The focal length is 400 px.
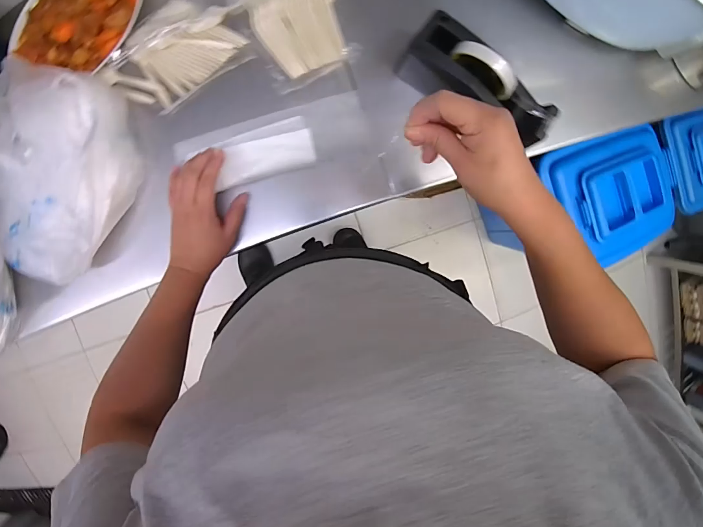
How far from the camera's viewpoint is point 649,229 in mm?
814

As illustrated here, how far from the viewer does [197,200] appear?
42.7 centimetres

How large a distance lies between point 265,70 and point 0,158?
38.9 centimetres

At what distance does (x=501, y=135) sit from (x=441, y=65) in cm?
19.1

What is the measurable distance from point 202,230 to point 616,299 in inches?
17.14

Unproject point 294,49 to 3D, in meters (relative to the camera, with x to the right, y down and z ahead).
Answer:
(-0.073, -0.281, 0.467)

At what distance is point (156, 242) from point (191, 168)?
0.559 feet

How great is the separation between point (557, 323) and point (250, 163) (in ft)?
1.231

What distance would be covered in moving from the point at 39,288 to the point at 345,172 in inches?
28.06

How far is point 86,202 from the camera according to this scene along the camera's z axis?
382 mm

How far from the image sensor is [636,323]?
301 mm

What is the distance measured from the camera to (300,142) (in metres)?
0.462

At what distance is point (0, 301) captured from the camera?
16.19 inches

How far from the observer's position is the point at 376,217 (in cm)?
129.8

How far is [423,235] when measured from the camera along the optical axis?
137.0 centimetres

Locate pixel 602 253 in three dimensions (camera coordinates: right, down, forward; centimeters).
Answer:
(58.4, -2.2, 79.5)

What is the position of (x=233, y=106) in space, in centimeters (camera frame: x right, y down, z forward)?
(-15.0, -20.1, 46.6)

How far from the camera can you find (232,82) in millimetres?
462
